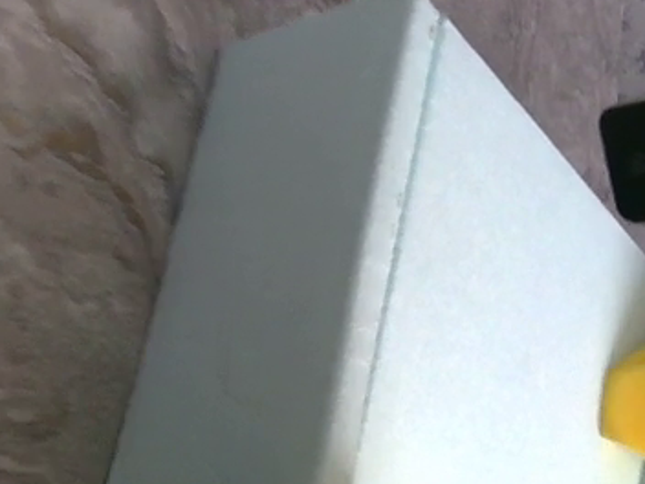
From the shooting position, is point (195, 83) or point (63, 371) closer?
point (63, 371)

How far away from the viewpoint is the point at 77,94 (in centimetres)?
9.8

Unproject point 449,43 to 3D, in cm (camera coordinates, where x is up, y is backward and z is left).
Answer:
(2.8, -10.6, -1.8)

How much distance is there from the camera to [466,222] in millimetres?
112

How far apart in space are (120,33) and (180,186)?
0.087 ft

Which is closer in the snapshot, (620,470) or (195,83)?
(195,83)

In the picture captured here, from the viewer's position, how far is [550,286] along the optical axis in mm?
140

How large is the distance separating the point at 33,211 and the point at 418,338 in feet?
0.18

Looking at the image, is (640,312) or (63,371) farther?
(640,312)

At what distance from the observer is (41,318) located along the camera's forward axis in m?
0.09

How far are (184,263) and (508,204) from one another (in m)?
0.05

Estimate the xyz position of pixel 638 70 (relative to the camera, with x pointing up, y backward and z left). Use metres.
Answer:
(0.151, -0.674, -0.277)

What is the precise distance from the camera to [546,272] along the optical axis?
5.42 inches

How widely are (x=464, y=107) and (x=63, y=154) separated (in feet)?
0.19

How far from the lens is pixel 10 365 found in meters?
0.09

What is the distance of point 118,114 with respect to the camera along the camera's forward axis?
0.10 metres

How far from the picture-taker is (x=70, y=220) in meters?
0.10

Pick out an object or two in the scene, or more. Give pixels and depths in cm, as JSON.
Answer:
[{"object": "paper box", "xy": [382, 259], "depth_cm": 9.5}]
